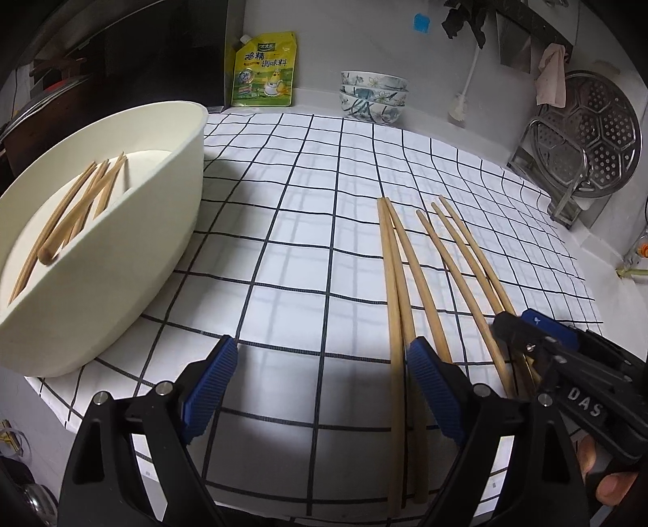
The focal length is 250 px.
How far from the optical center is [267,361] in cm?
12.1

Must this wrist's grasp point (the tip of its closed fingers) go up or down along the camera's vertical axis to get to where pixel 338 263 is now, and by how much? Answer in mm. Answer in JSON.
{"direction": "up", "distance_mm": 40}

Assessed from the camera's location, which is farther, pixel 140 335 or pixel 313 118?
pixel 313 118

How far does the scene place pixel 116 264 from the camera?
7.9 centimetres

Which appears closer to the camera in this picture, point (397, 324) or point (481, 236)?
point (397, 324)

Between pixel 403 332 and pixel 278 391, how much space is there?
0.081 m

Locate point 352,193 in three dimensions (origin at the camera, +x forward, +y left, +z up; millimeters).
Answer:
(231, -28, 75)

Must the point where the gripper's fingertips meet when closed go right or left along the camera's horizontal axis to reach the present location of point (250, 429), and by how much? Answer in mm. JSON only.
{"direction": "left", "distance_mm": 34}

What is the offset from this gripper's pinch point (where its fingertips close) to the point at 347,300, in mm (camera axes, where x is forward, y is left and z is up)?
(23, -15, 17)

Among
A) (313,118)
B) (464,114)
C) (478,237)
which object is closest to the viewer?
(478,237)

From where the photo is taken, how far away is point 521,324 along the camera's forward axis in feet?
0.382

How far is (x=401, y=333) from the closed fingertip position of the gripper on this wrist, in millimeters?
49

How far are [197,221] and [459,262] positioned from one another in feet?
0.734

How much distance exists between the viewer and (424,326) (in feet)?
0.480

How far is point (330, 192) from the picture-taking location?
226mm

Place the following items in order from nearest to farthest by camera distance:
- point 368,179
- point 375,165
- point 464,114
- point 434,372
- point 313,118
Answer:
point 434,372 < point 368,179 < point 375,165 < point 313,118 < point 464,114

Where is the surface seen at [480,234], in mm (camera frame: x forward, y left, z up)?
(227, -169, 40)

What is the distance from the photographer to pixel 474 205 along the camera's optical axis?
26.6 cm

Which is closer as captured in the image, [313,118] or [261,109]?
[313,118]

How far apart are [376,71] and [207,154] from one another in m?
0.383

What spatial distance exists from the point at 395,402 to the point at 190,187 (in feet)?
0.553

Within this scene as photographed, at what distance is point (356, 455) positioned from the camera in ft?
0.311

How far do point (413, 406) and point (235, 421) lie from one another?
9.3 centimetres

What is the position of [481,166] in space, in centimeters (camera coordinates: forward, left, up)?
(32.4, -26.1, 17.4)

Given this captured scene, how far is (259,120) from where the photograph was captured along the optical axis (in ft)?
1.050

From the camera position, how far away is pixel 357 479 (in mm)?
86

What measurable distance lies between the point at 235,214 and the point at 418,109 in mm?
471
